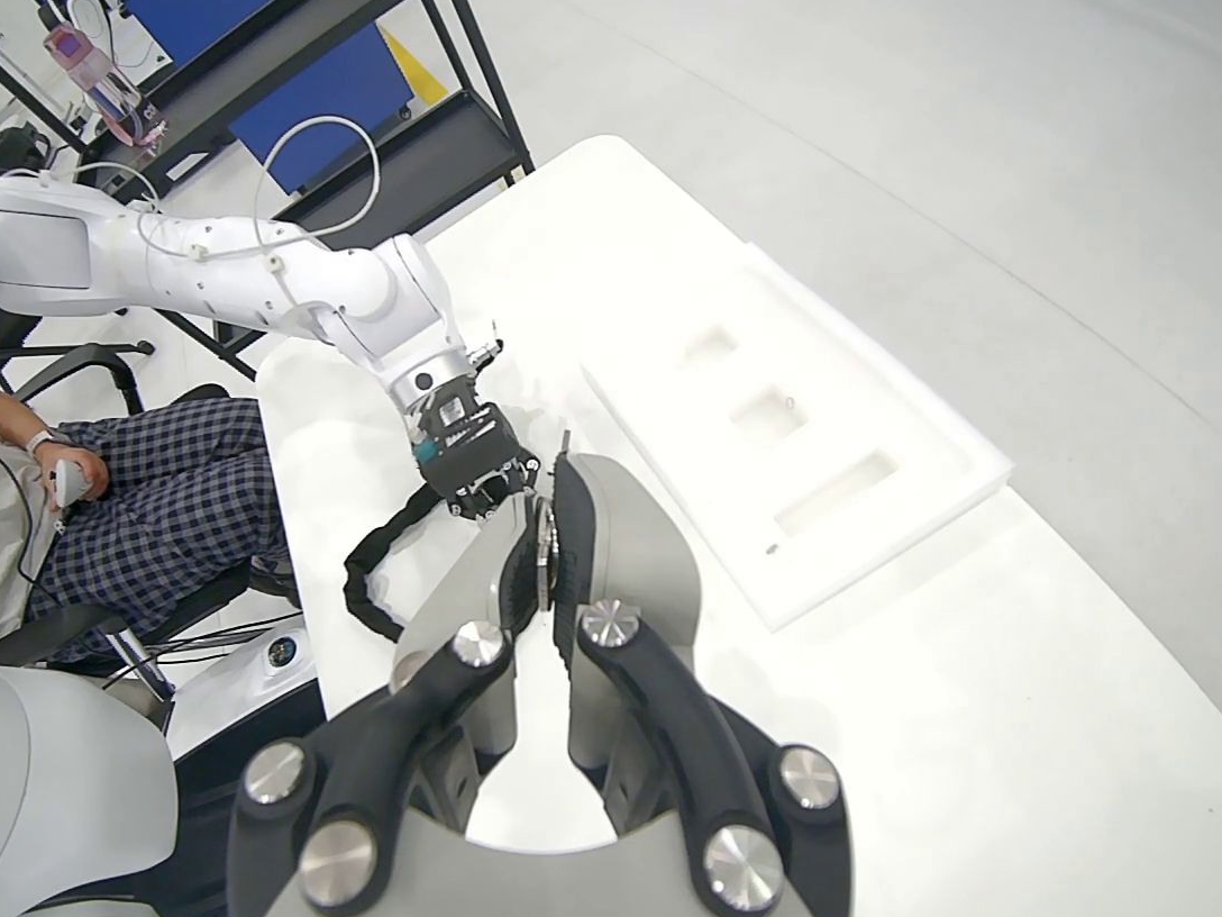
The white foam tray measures 20.7 cm across.
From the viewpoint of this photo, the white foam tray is 42.4 cm away.
